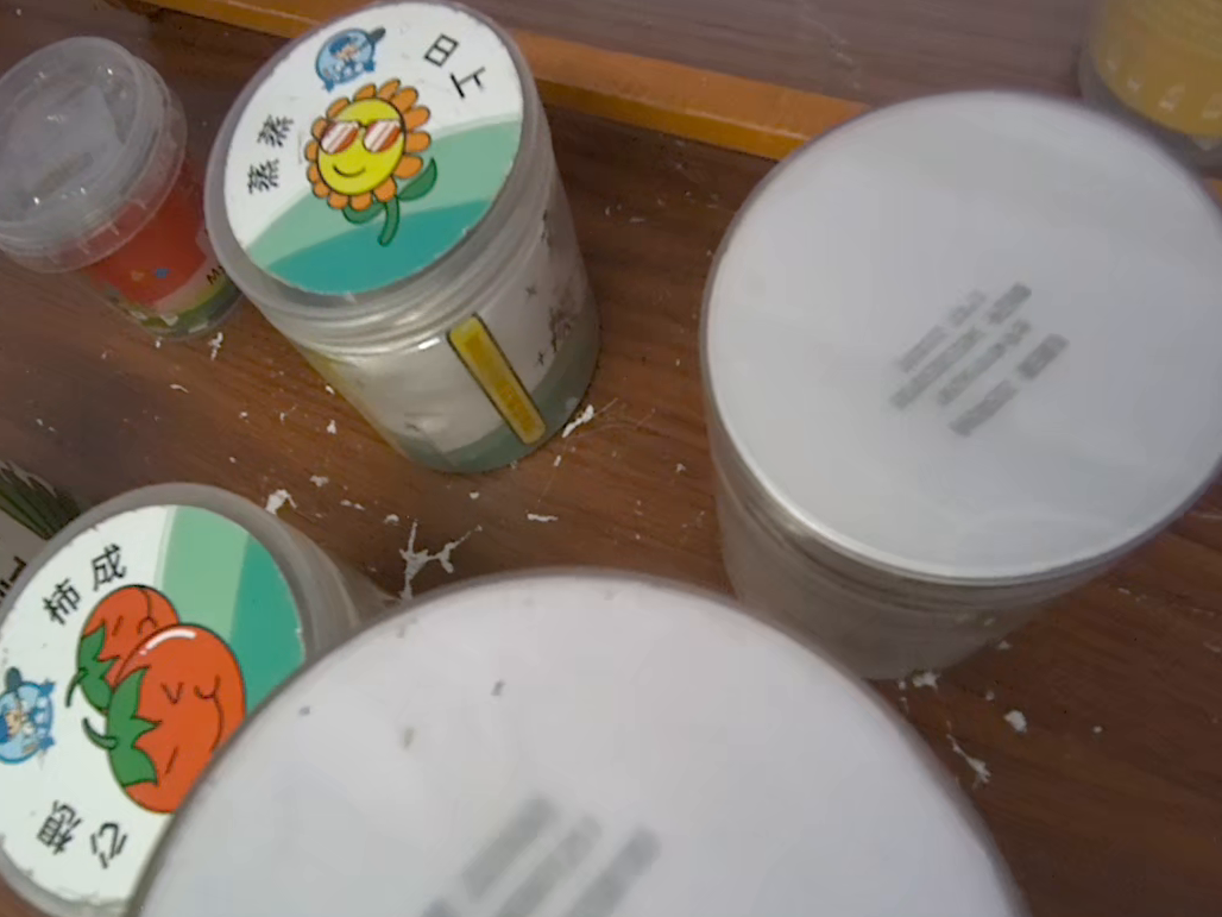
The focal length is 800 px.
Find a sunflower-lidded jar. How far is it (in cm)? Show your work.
Location: (384, 192)
Edges: (239, 285), (566, 202)
Apparent size = √((566 - 239)² + (285 - 202)²) = 337 px
Physical size ≈ 8.3 cm
Depth = focal length × physical size / apparent size = 800 × 8.3 / 337 = 19.7 cm
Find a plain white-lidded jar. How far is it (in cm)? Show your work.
Location: (987, 320)
Edges: (815, 140), (1091, 578)
Apparent size = √((1091 - 815)² + (578 - 140)²) = 518 px
Physical size ≈ 9.1 cm
Depth = focal length × physical size / apparent size = 800 × 9.1 / 518 = 14.1 cm
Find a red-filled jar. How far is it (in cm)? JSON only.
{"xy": [75, 171], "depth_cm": 25.1}
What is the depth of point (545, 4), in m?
0.315
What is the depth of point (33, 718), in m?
0.167
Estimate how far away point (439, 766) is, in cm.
8.5
